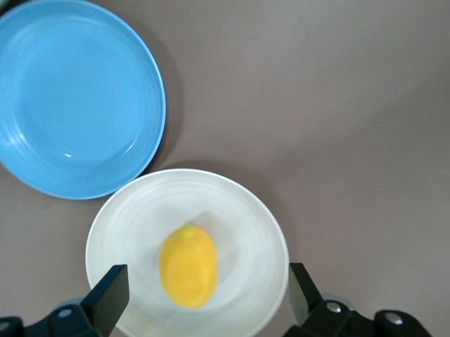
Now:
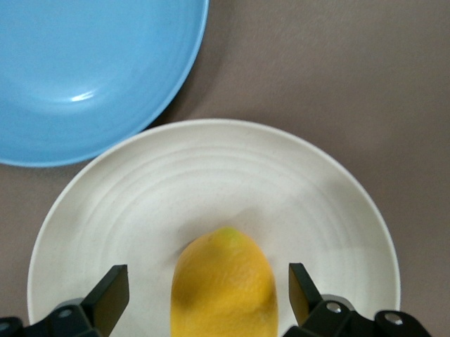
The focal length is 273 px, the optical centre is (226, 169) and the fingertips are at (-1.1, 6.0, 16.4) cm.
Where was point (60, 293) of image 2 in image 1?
[102, 266]
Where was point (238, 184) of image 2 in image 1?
[196, 199]
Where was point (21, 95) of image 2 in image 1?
[70, 160]
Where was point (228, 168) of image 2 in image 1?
[189, 190]
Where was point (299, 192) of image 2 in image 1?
[231, 201]
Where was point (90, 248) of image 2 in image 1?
[116, 241]
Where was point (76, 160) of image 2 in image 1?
[102, 195]
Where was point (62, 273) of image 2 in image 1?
[102, 255]
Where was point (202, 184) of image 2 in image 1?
[175, 200]
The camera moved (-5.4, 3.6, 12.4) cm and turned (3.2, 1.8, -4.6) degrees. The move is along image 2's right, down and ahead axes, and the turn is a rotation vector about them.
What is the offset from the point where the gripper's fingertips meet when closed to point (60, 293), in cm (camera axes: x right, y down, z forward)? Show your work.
In image 1: (102, 266)
Lens distortion: small
With the camera's turn undone = (102, 266) rotated by (-3.2, -1.8, 4.6) degrees = (80, 274)
Shift in x = 80 - 60 = 20 px
Pixels from centre = 80 - 226 = -146 px
Depth = (focal length * move right - pixels from centre * move ahead) / shift = (273 * (-5.4) - (-146) * 12.4) / 20 = (-1474.2 - (-1810.4)) / 20 = 336.2 / 20 = 16.8 cm
Right of the camera ≈ -10.4 cm
Down from the camera ≈ 7.8 cm
From the fingertips = (right, down, depth) - fingertips = (-10.4, 7.8, 16.8) - (-1.1, 6.0, 16.4) = (-9.3, 1.8, 0.4) cm
Between the fingers? no
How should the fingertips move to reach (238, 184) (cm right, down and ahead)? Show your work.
In image 1: (196, 199)
Lens distortion: small
With the camera's turn undone = (196, 199) rotated by (-3.2, -1.8, 4.6) degrees = (184, 212)
Shift in x = 184 - 238 = -54 px
Pixels from centre = 184 - 226 = -42 px
Depth = (focal length * move right - pixels from centre * move ahead) / shift = (273 * (-5.4) - (-42) * 12.4) / (-54) = (-1474.2 - (-520.8)) / (-54) = -953.4 / (-54) = 17.7 cm
Right of the camera = (x - centre x) * depth / focal length = (238 - 226) * 17.7 / 273 = 0.8 cm
Down from the camera = (y - centre y) * depth / focal length = (184 - 169) * 17.7 / 273 = 1.0 cm
From the fingertips = (right, down, depth) - fingertips = (0.8, 1.0, 17.7) - (-1.1, 6.0, 16.4) = (1.9, -5.0, 1.3) cm
Between the fingers? no
